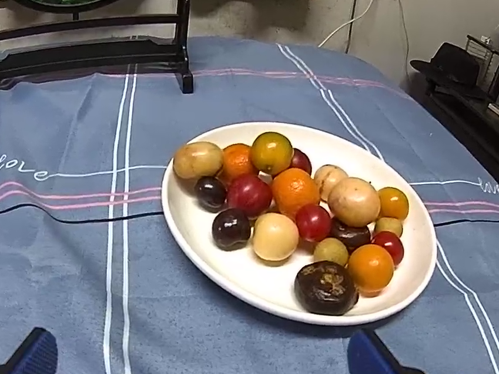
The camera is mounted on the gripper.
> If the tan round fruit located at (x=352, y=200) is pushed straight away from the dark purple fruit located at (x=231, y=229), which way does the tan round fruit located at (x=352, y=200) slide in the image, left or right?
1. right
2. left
1.
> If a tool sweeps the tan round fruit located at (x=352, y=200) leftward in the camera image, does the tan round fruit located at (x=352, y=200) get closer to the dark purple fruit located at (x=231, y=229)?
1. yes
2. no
1.
